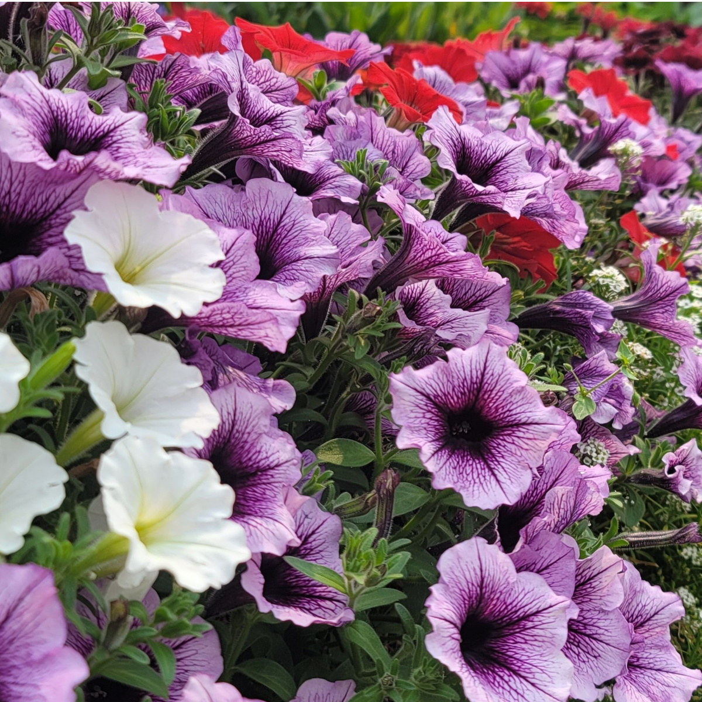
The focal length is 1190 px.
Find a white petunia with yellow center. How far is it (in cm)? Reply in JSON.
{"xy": [147, 249], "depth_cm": 43.5}
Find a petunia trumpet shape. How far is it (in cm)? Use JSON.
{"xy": [475, 424], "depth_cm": 50.8}
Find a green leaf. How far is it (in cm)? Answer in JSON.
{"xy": [134, 676], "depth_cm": 42.7}
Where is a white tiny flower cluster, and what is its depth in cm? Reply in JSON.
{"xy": [608, 281], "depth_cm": 71.9}
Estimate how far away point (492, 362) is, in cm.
49.6
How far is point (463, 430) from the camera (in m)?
0.507
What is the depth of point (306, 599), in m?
0.476
